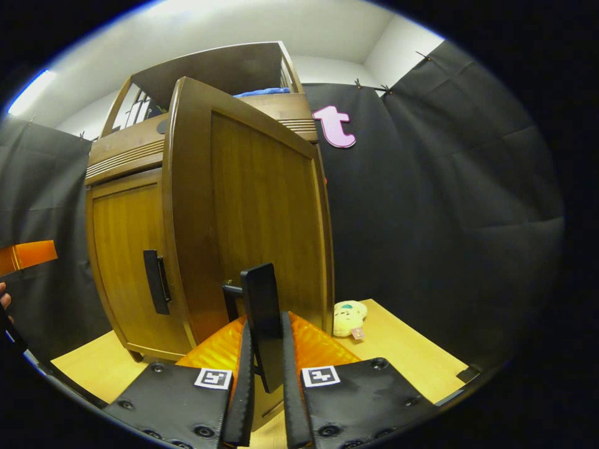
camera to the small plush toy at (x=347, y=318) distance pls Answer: about 0.623 metres
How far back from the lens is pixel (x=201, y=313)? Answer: about 0.130 metres
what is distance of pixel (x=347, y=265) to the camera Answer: about 0.931 metres
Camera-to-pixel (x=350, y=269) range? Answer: about 0.932 metres
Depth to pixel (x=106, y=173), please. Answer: about 0.270 metres
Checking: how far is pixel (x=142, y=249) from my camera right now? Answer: about 0.308 metres
